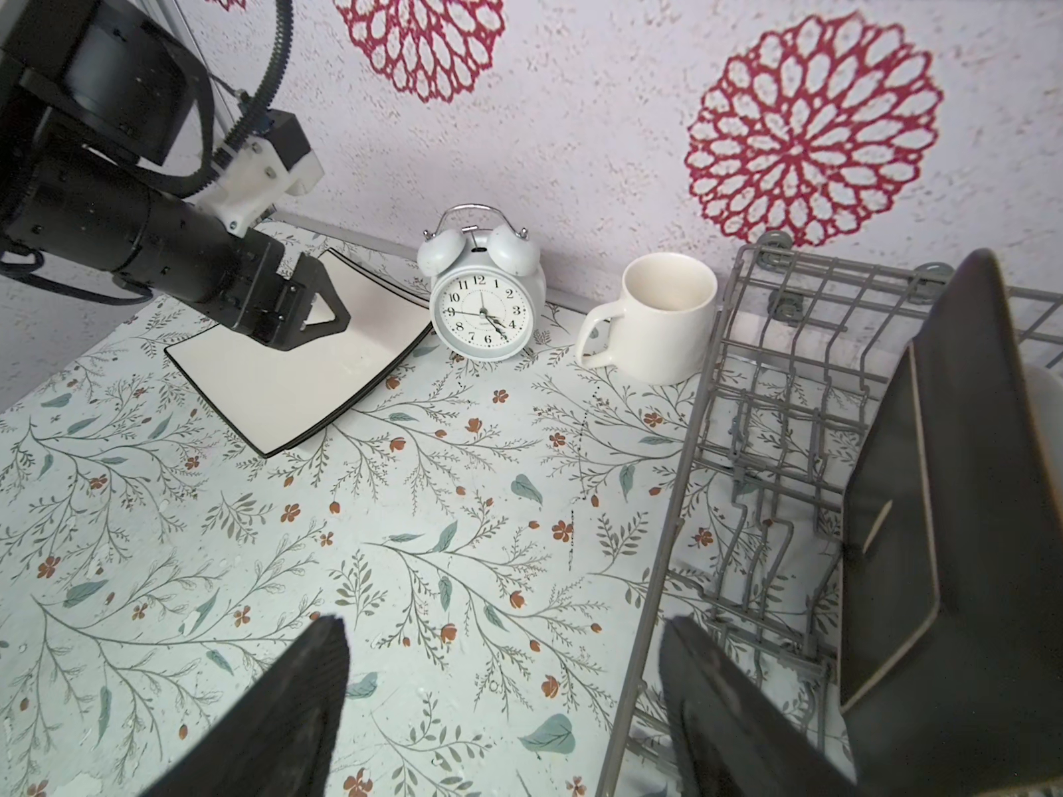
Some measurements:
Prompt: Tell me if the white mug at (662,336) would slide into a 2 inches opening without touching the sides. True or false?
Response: False.

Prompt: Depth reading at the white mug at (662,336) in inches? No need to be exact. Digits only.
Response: 15

